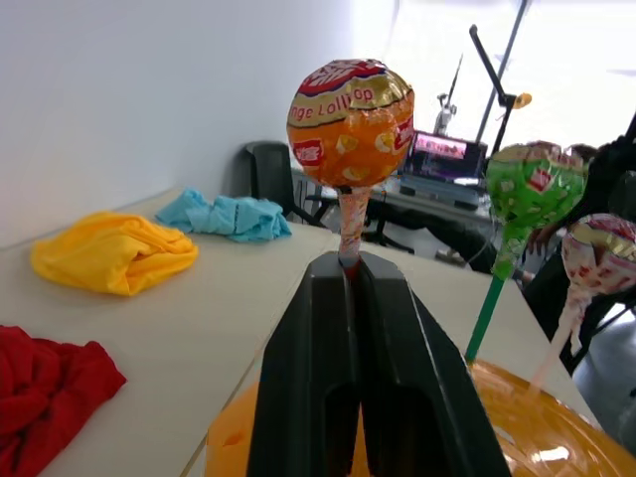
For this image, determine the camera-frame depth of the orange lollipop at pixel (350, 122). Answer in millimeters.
91 millimeters.

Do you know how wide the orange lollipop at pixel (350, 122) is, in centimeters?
3 centimeters.

